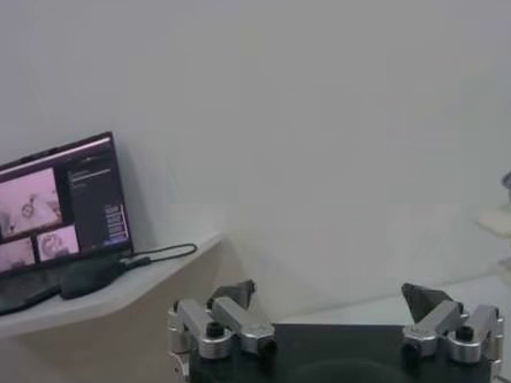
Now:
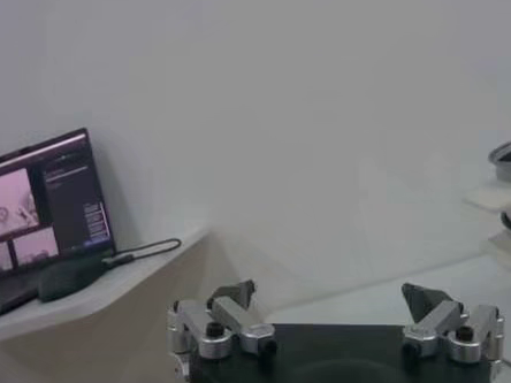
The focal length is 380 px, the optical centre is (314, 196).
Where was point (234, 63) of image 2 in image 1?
[256, 75]
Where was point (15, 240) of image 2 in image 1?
[39, 237]
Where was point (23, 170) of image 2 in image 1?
[50, 170]
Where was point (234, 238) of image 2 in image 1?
[247, 245]
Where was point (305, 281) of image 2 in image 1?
[315, 291]
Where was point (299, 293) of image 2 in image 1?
[309, 303]
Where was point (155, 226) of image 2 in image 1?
[173, 230]
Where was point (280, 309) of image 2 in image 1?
[289, 316]
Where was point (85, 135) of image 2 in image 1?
[110, 138]
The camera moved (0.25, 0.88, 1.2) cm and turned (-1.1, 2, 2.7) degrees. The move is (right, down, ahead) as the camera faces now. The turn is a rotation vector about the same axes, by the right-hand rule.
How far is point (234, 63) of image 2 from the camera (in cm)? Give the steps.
Same point in image 1: (256, 75)
Lens distortion: small
Without the rotation = (256, 75) rotated by (1.1, -2, -2.7) degrees = (236, 69)
Shift in y = 69 − 63 = 6 px, too small to triangulate
Depth by eye ≈ 70.0 cm
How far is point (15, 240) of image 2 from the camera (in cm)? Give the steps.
Same point in image 1: (39, 237)
Lens distortion: small
Without the rotation = (39, 237) rotated by (1.1, -2, -2.7) degrees = (21, 244)
Shift in x = 21 − 15 = 6 px, too small to triangulate
Depth by eye ≈ 75.7 cm
